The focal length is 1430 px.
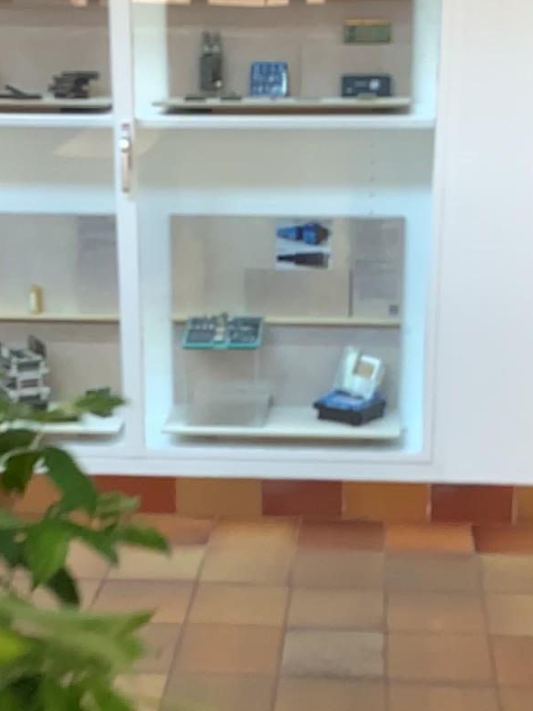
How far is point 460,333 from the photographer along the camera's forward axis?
13.1 feet

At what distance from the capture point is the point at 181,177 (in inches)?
170

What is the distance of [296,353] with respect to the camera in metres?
4.40

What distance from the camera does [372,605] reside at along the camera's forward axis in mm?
3604

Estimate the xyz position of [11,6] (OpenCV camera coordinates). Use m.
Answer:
(-0.74, -1.01, 4.22)

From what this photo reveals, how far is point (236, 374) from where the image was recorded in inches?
175

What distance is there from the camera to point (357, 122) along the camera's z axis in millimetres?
4034

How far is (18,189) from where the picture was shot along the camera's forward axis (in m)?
4.38

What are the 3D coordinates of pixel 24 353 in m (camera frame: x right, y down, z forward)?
(-0.76, -0.01, 4.49)

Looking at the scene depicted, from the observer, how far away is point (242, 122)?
4.04 metres

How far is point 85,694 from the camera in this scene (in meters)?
1.13

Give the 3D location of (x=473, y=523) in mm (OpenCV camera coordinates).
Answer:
(596, 484, 4112)
